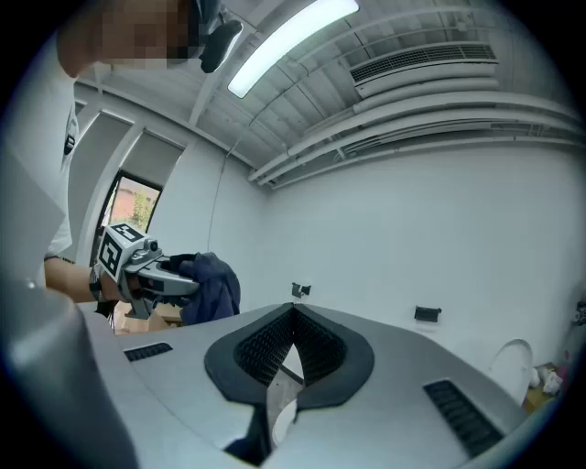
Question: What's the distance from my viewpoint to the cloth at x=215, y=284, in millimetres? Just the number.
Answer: 194

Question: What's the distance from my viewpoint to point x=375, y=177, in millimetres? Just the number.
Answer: 1194

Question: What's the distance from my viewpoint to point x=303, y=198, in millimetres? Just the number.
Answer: 1787

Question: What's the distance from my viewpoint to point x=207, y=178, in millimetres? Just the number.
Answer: 1606

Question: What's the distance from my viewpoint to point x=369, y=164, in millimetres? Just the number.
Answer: 1271

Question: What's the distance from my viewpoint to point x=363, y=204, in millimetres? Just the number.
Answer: 1214

